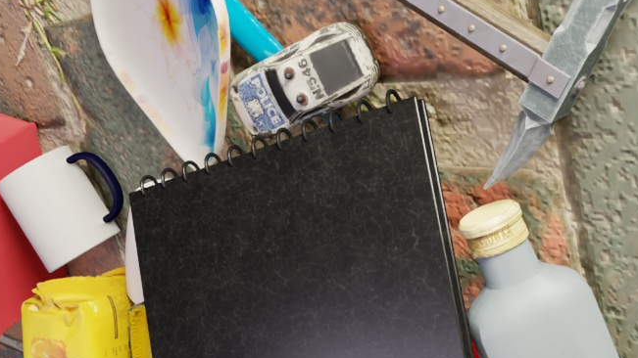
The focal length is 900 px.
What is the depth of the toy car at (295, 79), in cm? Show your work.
Endpoints: (237, 115), (370, 48)
Real size ≈ 9.4 cm
Size in the image = √((370 − 237)² + (115 − 48)²) = 149 px
Distance from the camera = focal length × real size ÷ size in the image = 900 × 9.4 ÷ 149 = 56.8 cm
